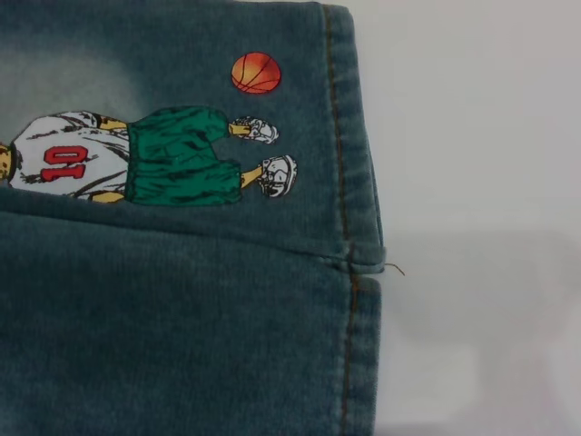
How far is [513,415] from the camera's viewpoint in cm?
24.1

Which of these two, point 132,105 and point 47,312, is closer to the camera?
point 47,312

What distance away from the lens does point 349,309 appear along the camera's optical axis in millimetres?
251

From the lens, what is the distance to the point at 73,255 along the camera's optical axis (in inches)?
9.48

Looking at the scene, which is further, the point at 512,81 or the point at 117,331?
the point at 512,81

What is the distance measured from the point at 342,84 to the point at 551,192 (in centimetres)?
12.3

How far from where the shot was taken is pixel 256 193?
0.275 m

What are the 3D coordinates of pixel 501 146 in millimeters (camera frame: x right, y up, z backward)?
(109, 39, -295)

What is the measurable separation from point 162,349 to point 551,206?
0.203 metres

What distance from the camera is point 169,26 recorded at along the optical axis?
312 mm

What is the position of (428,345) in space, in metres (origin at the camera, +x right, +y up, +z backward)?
(0.060, -0.057, -0.251)

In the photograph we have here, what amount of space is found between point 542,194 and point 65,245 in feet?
0.764

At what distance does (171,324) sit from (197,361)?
0.065 feet

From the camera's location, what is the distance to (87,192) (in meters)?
0.266

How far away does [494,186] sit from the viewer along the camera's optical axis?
286mm

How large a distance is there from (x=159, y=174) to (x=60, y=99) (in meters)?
0.070

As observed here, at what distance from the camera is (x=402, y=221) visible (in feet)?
0.904

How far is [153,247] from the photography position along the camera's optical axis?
9.73 inches

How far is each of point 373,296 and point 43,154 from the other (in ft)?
0.584

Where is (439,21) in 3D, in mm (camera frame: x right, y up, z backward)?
(85, 118, -330)
